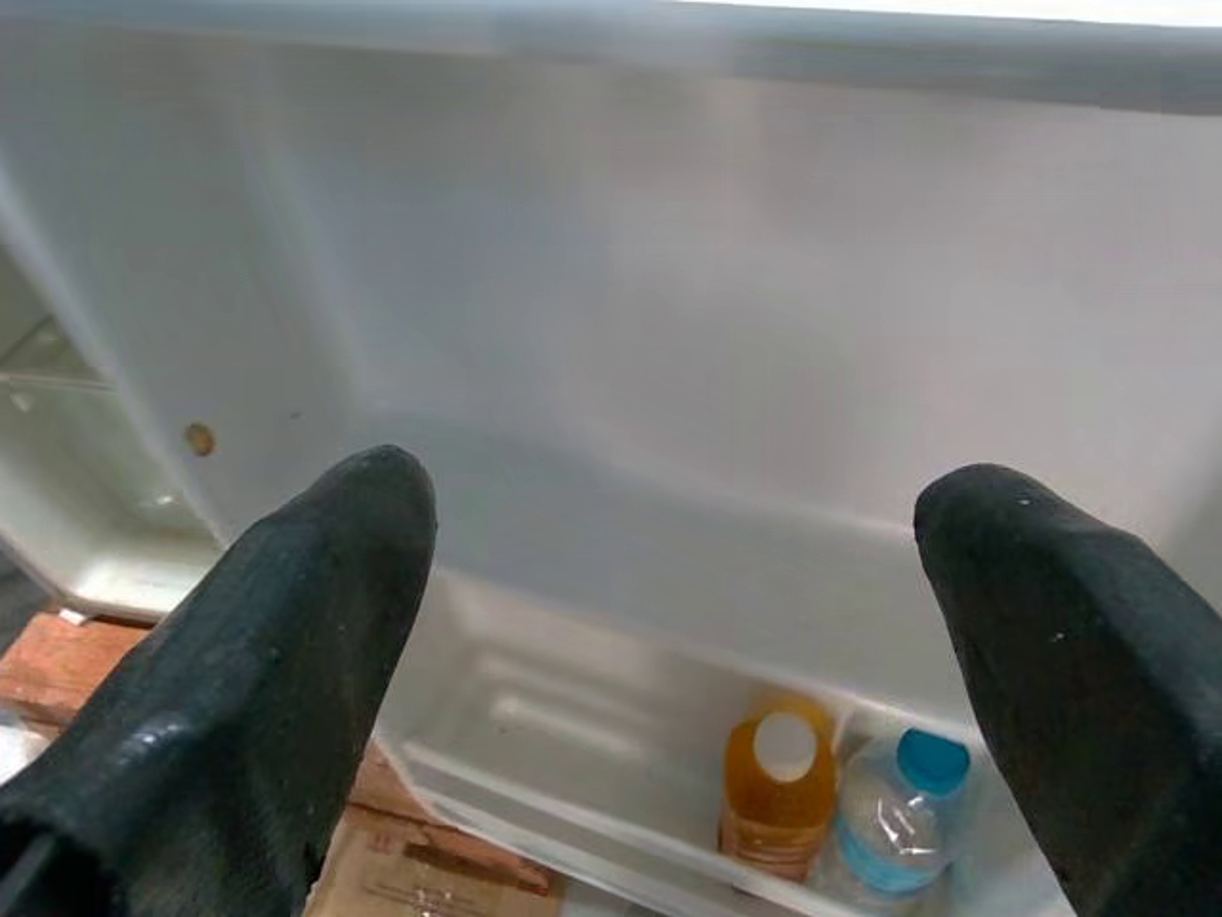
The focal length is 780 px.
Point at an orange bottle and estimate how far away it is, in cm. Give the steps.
Pixel: (778, 788)
Endpoints: (724, 782), (835, 789)
Size in pixels = √((835 − 724)² + (789 − 782)²) = 111 px
Actual size ≈ 5.7 cm
Depth = focal length × actual size ÷ size in pixels = 780 × 5.7 ÷ 111 = 40.1 cm
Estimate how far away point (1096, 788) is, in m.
0.066
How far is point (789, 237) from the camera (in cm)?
21.3
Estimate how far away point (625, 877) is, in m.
0.474
